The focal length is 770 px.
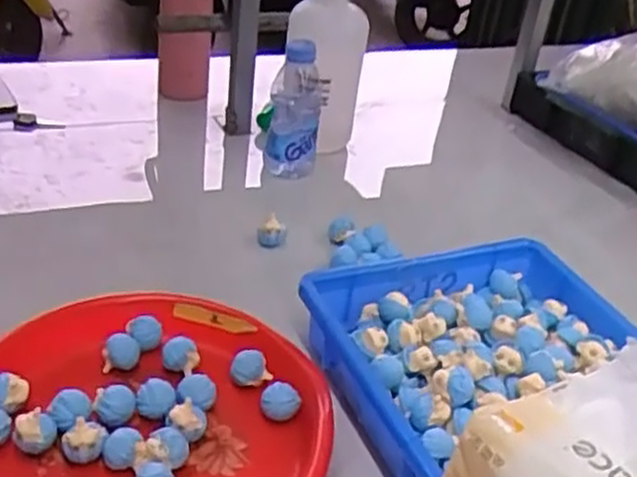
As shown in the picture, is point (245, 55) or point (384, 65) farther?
point (384, 65)

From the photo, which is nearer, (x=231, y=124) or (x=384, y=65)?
(x=231, y=124)

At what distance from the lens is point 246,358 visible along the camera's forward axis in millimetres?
582

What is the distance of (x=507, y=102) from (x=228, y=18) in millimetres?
415

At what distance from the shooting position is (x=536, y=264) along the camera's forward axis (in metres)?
0.692

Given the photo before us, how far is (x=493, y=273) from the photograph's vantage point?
2.252 feet

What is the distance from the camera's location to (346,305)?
65.2 centimetres

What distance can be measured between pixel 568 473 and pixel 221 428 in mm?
248

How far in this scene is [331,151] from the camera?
0.926 meters

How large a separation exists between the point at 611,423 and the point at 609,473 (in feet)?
0.132

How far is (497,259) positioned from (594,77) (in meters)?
0.395

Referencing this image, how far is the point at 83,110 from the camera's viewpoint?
92.0 cm

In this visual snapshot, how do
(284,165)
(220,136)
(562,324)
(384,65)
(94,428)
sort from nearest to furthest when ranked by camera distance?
(94,428) → (562,324) → (284,165) → (220,136) → (384,65)

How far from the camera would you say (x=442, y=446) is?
1.621ft

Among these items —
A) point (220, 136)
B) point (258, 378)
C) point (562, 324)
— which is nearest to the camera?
point (258, 378)

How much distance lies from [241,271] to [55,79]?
1.170 feet

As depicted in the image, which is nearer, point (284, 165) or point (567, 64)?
point (284, 165)

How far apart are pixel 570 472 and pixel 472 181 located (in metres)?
0.637

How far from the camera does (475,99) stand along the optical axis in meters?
1.208

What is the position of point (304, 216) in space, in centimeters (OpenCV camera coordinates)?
(-1.9, -3.0, 105.4)

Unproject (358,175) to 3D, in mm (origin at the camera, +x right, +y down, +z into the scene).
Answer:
(68, -106, 1282)

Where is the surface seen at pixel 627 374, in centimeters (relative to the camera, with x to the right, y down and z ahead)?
(17.6, 7.7, 44.1)

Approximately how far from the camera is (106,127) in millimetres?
900
